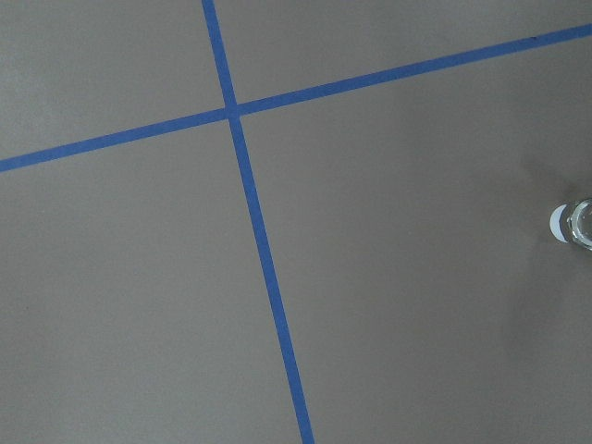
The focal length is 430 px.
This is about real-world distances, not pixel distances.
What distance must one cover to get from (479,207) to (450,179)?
3.5 cm

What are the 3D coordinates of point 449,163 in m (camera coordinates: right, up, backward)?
(0.132, 0.052, -0.369)

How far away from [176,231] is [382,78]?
0.221m

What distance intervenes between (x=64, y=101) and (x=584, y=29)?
1.495 feet

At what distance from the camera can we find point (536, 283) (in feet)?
1.206

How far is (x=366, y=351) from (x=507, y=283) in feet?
0.438

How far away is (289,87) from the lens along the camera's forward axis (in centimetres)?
37.0

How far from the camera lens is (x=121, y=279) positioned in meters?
0.367

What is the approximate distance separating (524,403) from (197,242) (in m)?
0.312

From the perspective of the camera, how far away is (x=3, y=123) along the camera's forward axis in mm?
369

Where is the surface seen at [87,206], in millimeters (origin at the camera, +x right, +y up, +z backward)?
(-179, 15, -368)

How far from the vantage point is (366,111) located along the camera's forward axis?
14.57 inches

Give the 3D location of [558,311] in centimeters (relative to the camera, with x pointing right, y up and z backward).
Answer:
(22.5, -7.5, -36.7)

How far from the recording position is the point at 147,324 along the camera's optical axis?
1.201 ft

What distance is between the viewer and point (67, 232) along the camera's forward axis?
1.205 ft

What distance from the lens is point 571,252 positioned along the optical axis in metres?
0.368

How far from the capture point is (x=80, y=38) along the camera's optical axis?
0.370 meters

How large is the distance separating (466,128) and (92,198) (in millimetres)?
327
